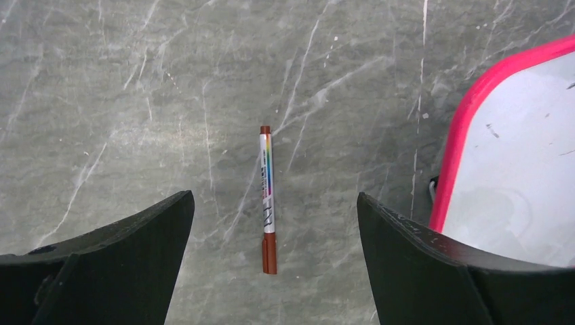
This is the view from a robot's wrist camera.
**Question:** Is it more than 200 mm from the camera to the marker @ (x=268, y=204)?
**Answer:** yes

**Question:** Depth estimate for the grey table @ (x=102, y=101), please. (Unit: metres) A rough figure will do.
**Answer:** 0.25 m

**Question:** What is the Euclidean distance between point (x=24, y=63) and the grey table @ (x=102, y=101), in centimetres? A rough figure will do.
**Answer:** 6 cm

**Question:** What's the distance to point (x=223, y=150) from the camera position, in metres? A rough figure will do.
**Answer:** 0.27 m

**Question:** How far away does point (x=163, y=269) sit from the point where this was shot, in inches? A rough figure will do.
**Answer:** 4 in

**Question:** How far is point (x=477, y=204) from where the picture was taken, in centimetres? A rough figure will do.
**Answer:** 16 cm

